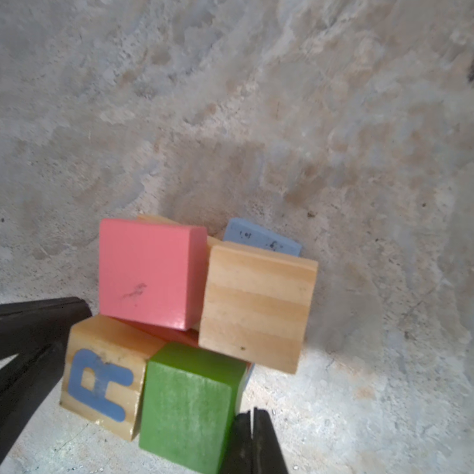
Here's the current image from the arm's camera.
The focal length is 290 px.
### Grasp planning: width of the tan block at column 259, row 287?
0.030 metres

### How far is the pink block at column 151, row 258 from me, looking through this camera?
0.088 metres

